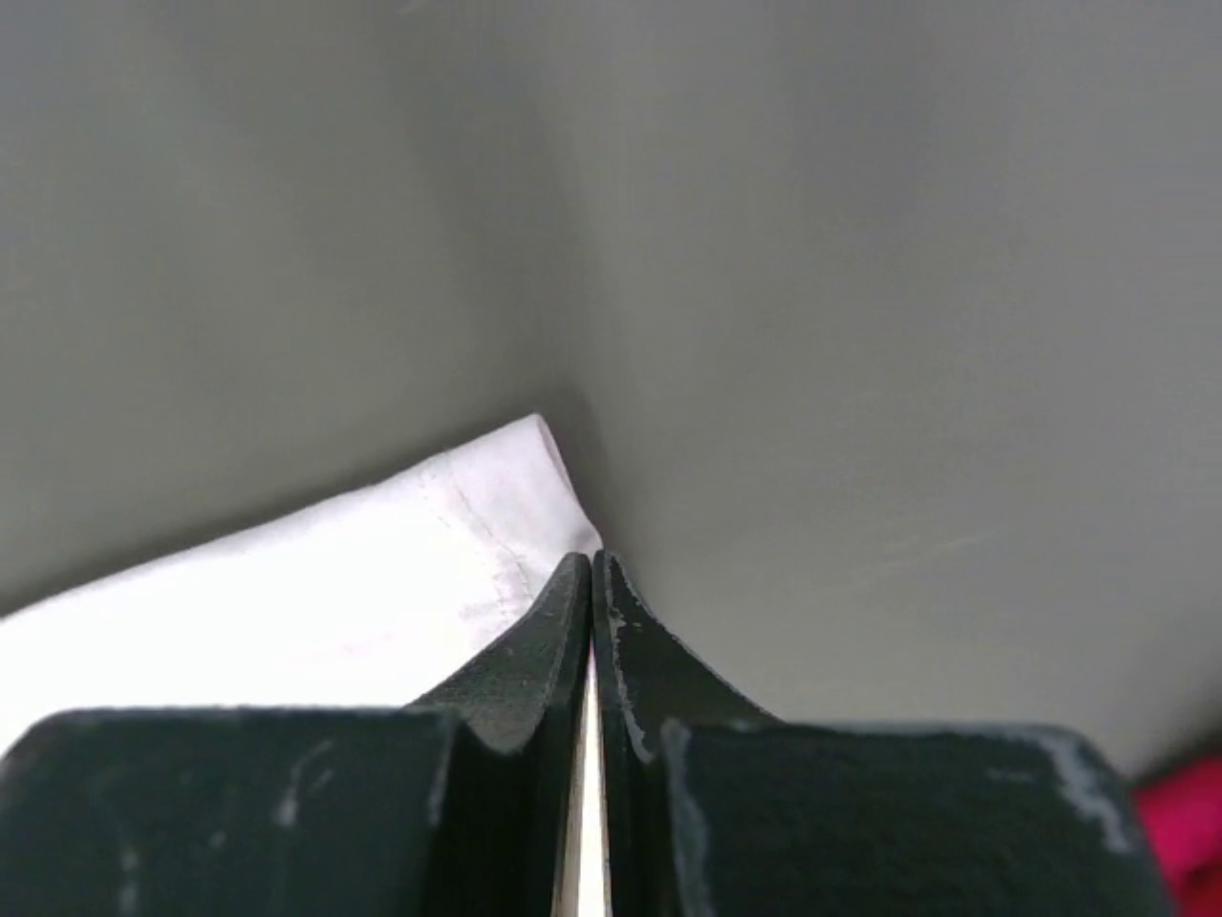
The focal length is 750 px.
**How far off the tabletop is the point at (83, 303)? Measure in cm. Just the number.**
0.0

